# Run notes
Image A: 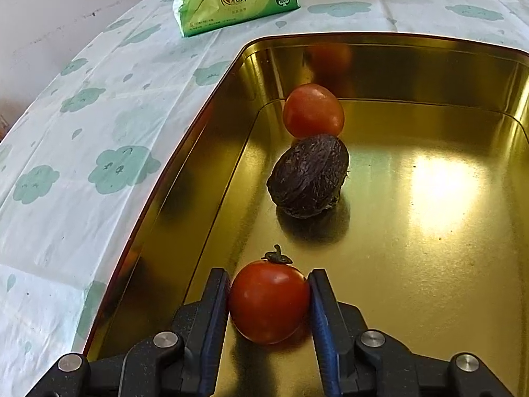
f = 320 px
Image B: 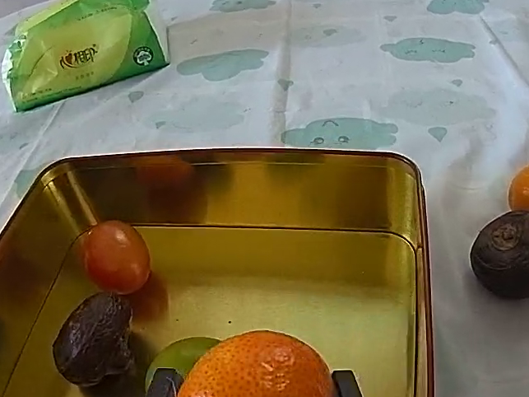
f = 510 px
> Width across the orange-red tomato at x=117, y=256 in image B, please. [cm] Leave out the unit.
3.1
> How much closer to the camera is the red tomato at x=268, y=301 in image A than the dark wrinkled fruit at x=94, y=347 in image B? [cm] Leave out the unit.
8.3
